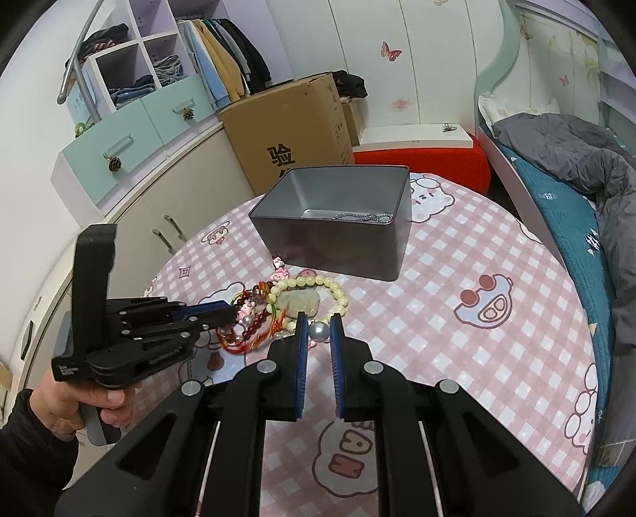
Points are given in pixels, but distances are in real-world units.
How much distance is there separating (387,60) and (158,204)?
1.380 metres

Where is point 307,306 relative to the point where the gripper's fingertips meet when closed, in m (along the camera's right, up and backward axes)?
(-0.010, -0.007, -0.091)

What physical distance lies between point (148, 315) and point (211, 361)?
7.5cm

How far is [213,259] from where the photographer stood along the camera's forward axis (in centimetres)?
31.8

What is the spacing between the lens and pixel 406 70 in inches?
41.05

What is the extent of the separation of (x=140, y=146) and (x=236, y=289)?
80.1cm

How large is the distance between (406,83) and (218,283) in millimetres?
1493

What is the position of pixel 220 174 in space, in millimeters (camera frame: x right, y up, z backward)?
(-409, 356, -939)

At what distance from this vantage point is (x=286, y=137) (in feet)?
2.888

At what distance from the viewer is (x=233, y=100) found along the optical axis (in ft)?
3.116

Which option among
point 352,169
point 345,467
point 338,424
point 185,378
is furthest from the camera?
point 352,169

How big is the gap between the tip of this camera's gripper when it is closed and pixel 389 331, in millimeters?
83

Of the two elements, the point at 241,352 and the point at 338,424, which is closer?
the point at 338,424

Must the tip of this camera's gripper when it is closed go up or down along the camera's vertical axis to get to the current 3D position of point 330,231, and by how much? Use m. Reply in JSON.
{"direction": "up", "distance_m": 0.059}

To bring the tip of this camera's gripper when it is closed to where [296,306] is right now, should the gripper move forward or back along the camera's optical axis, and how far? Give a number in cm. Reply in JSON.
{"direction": "forward", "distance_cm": 9.2}

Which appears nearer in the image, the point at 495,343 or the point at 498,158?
the point at 495,343

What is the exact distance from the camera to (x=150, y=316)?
0.604 feet

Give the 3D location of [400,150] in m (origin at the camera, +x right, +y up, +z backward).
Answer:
(0.431, 0.566, -1.142)

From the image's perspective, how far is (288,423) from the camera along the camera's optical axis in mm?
154

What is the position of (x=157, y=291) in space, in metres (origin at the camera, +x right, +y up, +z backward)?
(-0.239, -0.048, -0.309)

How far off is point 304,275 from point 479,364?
0.185m

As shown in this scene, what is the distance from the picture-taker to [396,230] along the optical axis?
186 millimetres

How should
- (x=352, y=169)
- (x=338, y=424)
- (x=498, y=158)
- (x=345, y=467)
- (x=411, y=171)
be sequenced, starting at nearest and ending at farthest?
1. (x=345, y=467)
2. (x=338, y=424)
3. (x=352, y=169)
4. (x=498, y=158)
5. (x=411, y=171)

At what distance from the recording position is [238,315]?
23.4cm

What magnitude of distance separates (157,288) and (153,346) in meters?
0.217

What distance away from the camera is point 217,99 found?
90.2 cm
